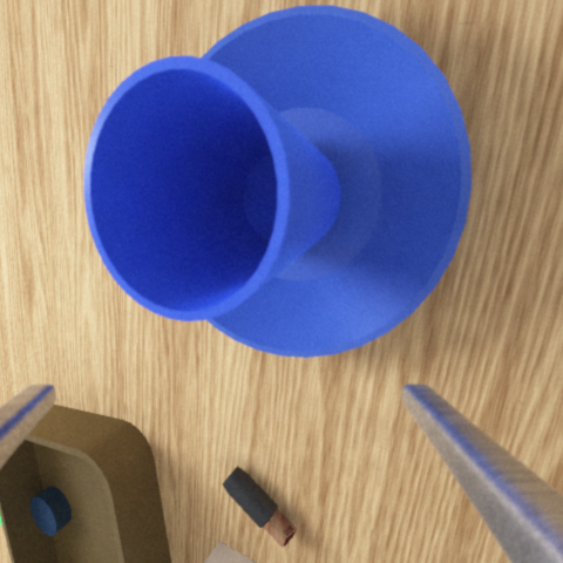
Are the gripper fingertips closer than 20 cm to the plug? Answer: yes
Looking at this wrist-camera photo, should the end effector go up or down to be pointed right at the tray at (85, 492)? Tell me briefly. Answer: Down from the camera's view.
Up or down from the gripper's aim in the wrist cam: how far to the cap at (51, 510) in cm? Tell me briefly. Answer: About 21.1 cm down.
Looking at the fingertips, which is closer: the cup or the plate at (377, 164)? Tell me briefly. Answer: The cup is the nearer one.
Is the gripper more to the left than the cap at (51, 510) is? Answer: no
